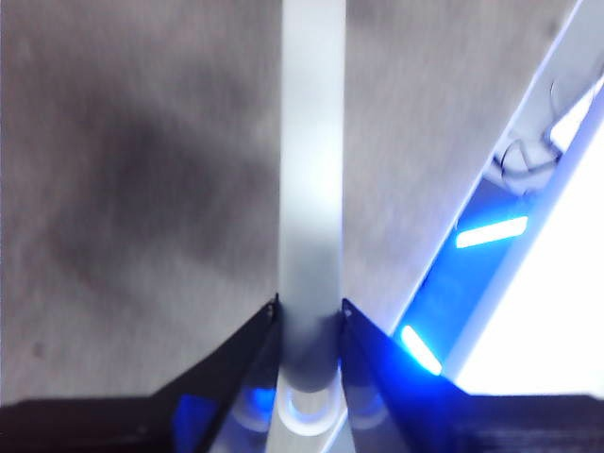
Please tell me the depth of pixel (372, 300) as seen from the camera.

about 8.8 in

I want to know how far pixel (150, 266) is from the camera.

about 8.7 in

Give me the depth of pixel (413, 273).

about 8.8 in

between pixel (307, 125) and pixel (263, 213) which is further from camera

pixel (263, 213)

